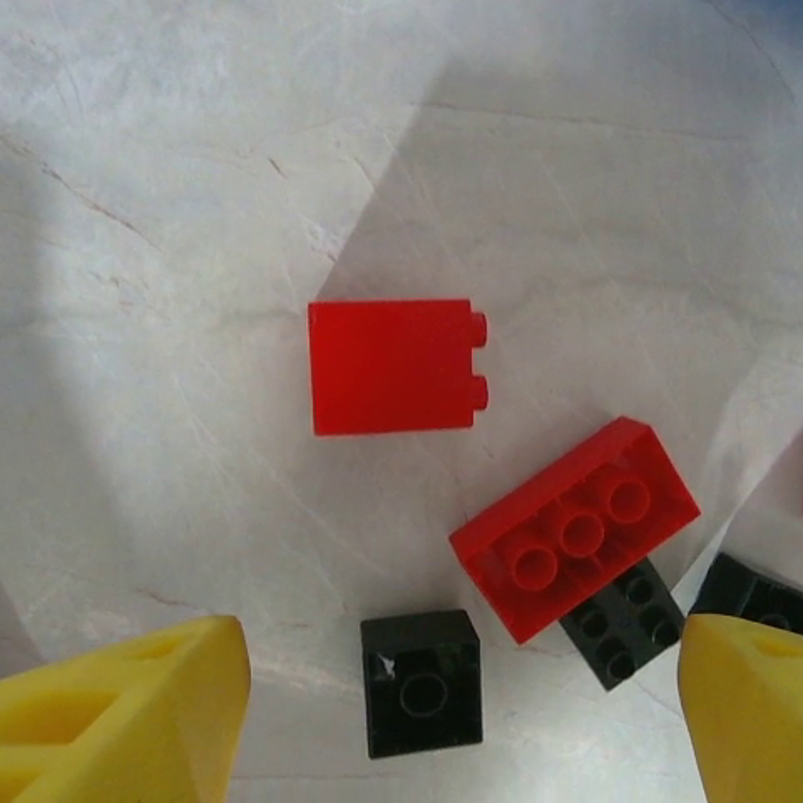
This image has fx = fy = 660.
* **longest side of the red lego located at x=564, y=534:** 6 centimeters
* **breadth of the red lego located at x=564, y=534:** 4 centimeters
